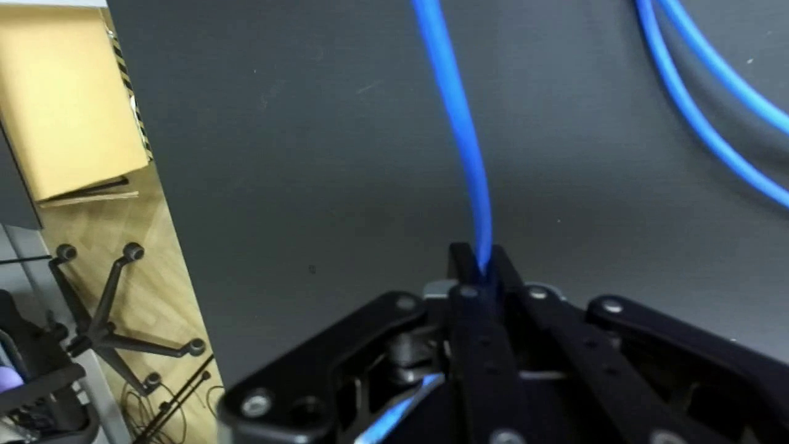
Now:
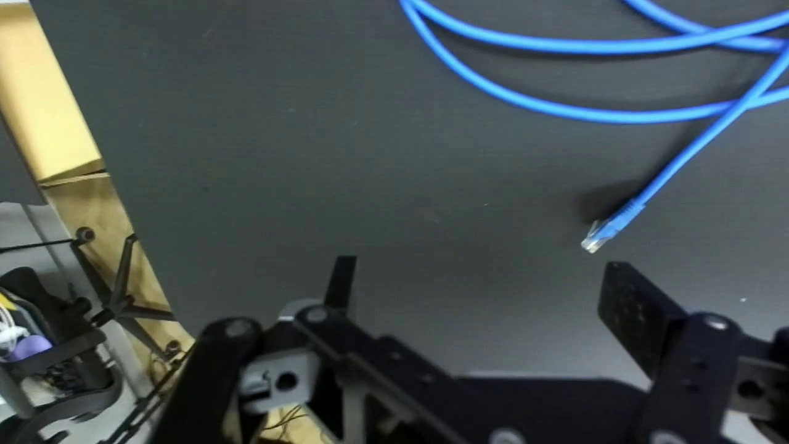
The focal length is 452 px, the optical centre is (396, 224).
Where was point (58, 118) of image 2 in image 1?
[64, 133]
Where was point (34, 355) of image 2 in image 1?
[6, 392]
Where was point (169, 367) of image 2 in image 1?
[146, 402]
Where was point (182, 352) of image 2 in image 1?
[163, 386]
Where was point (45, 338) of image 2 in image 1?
[15, 371]
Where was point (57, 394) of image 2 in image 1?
[21, 435]
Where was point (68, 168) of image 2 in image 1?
[69, 188]
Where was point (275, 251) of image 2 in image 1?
hidden
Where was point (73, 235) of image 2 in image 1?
[52, 253]
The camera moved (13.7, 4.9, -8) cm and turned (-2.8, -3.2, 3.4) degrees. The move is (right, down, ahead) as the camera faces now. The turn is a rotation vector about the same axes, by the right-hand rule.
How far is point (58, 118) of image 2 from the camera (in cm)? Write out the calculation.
In image 1: (64, 133)
Lens distortion: small
Without the rotation = (64, 133) rotated by (2.8, 3.2, -3.4) degrees = (93, 132)
Shift in x = 93 - 58 = 35 px
Pixels from centre = 93 - 396 = -303 px
Depth = (focal length * move right - pixels from centre * move ahead) / shift = (452 * 13.7 - (-303) * (-8)) / 35 = (6192.4 - 2424) / 35 = 3768.4 / 35 = 107.7 cm
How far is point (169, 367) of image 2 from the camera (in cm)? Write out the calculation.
In image 1: (146, 402)
Lens distortion: small
Without the rotation = (146, 402) rotated by (2.8, 3.2, -3.4) degrees = (192, 385)
Shift in x = 192 - 169 = 23 px
Pixels from centre = 192 - 396 = -204 px
Depth = (focal length * move right - pixels from centre * move ahead) / shift = (452 * 13.7 - (-204) * (-8)) / 23 = (6192.4 - 1632) / 23 = 4560.4 / 23 = 198.3 cm
